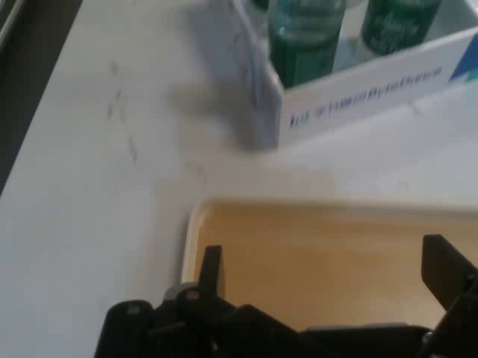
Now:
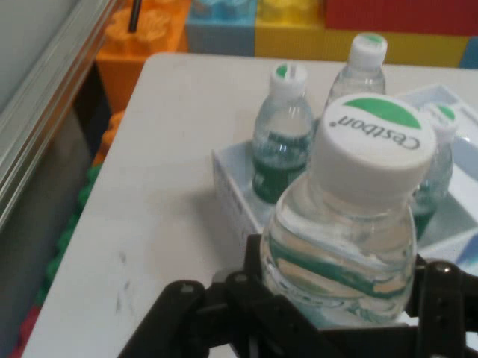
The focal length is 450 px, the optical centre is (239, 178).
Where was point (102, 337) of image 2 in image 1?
[96, 139]
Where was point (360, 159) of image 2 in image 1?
out of view
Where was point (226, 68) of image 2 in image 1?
out of view
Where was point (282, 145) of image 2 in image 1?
out of view
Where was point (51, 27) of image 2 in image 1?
out of view
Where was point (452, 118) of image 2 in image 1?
out of view
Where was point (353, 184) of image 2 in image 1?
out of view
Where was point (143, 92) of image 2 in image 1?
out of view
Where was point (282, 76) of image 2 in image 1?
out of view
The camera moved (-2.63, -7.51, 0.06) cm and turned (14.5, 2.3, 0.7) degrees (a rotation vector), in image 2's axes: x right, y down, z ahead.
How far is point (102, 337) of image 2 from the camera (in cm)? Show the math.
Same point in image 1: (96, 139)
Lens distortion: small
Without the rotation = (96, 139) rotated by (-14.5, -2.3, -0.7) degrees = (74, 256)
Parallax in y = 256 - 337 = -81 px
Pixels from centre = 256 - 178 = 78 px
Depth = (focal length · move down - pixels from centre · move ahead) / parallax = (450 · (-7.51) - 78 · 0.06) / (-81) = (-3379.5 - 4.68) / (-81) = -3384.18 / (-81) = 41.8 cm
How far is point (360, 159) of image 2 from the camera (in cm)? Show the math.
Same point in image 1: out of view, so can't triangulate
Estimated depth ≈ 12.4 cm
